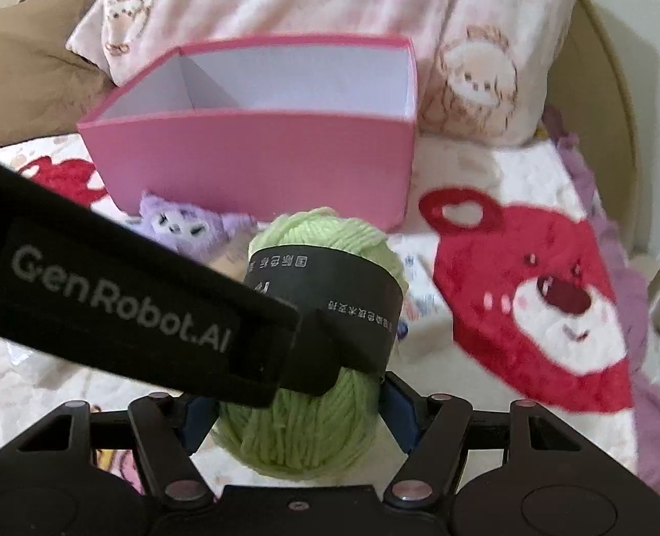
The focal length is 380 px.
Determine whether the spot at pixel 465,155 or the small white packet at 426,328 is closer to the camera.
the small white packet at 426,328

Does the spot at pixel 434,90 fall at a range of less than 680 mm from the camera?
yes

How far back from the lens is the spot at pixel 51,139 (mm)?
roughly 471 mm

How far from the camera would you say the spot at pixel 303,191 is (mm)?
roughly 294 mm

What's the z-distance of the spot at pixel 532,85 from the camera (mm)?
roughly 365 mm

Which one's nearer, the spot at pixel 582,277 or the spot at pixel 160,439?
the spot at pixel 160,439

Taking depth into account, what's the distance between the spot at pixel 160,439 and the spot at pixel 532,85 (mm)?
roughly 474 mm

